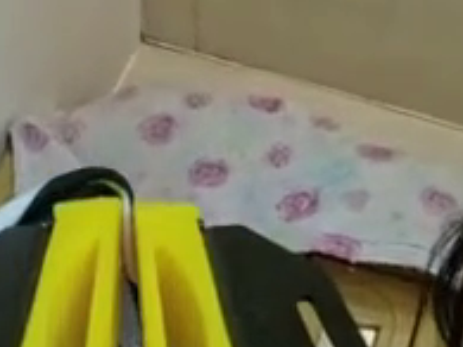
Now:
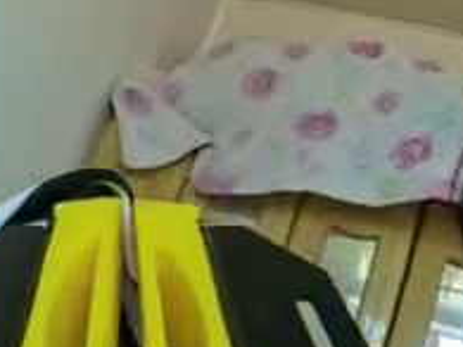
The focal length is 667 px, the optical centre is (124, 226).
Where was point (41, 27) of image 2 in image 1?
out of view
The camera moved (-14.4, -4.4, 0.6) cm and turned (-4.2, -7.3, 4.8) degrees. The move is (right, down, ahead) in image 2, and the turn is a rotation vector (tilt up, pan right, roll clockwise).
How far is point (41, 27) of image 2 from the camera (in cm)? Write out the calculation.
In image 1: out of view, so can't triangulate
Depth ≈ 295.4 cm
